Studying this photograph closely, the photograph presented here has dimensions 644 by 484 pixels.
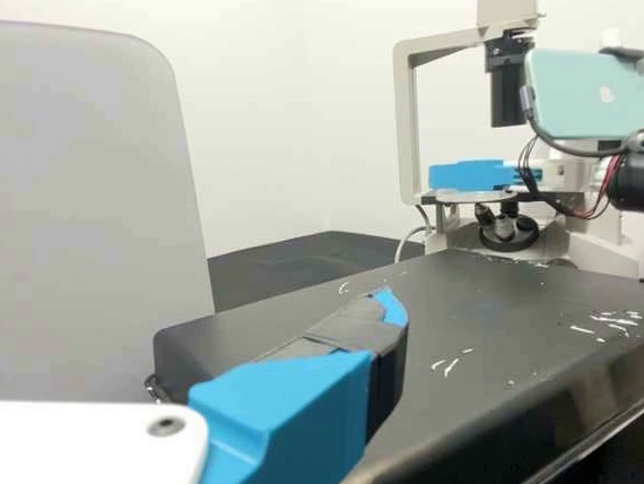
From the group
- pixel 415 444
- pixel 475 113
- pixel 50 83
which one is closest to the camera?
pixel 415 444

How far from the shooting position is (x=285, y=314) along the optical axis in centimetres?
42.3

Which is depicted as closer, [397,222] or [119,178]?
[119,178]

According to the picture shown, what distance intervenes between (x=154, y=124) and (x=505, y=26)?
1.434 feet

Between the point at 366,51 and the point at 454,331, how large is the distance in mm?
993

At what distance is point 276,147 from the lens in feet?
4.311

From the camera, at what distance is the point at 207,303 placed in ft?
1.509

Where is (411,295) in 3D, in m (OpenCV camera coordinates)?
(0.078, 0.047, 0.440)

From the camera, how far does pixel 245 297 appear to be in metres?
0.860

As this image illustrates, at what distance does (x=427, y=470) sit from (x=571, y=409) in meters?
0.109

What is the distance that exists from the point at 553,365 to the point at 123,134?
35.2 cm

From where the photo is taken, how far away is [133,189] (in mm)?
415

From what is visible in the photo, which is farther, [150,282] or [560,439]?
[150,282]

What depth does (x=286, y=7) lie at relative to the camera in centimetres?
130.4

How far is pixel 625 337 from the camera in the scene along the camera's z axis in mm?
330

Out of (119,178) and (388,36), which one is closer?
(119,178)

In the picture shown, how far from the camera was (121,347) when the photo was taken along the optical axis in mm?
409

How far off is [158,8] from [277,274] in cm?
62.5

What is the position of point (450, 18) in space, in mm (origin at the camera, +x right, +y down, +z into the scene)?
(258, -449, 1035)

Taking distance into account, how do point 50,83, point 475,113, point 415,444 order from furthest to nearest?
point 475,113 → point 50,83 → point 415,444

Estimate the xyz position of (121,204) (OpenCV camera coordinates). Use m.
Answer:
(-0.161, -0.030, 0.408)

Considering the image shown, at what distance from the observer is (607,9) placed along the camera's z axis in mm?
829

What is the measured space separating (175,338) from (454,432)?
22.7 centimetres
